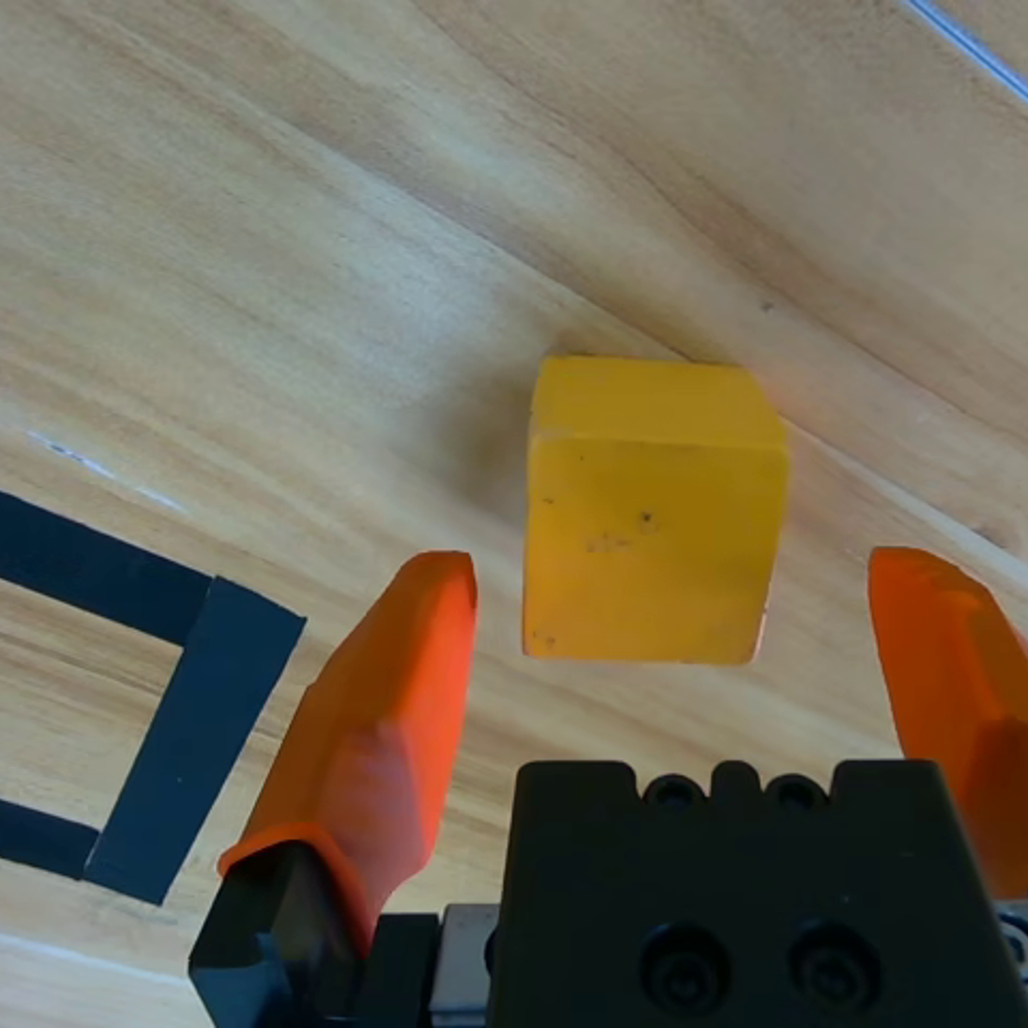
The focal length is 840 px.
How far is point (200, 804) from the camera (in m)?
0.199
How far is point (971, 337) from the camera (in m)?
0.157
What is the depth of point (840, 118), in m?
0.137
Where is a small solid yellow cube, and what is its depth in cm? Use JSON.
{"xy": [656, 465], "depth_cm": 12.2}
